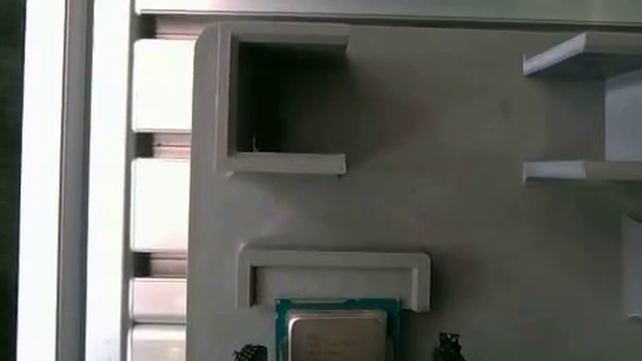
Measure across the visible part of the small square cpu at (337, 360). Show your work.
Physical size ≈ 3.5 cm
Edges: (278, 360), (395, 360)
Size in pixels = 395 - 278 = 117 px
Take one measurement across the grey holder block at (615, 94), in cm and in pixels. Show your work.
Physical size ≈ 3.8 cm
Edges: (615, 33), (615, 180)
Size in pixels = 180 - 33 = 147 px
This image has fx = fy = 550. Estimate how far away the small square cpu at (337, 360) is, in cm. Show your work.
Distance = focal length × physical size / size in pixels = 550 × 3.5 / 117 = 16.5 cm
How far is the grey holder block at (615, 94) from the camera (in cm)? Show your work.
Distance = focal length × physical size / size in pixels = 550 × 3.8 / 147 = 14.2 cm
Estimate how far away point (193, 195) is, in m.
0.176
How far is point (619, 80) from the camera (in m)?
0.170
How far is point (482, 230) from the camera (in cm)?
17.7
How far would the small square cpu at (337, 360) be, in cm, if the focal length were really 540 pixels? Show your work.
Distance = focal length × physical size / size in pixels = 540 × 3.5 / 117 = 16.2 cm
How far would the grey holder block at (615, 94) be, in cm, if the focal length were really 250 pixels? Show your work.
Distance = focal length × physical size / size in pixels = 250 × 3.8 / 147 = 6.5 cm
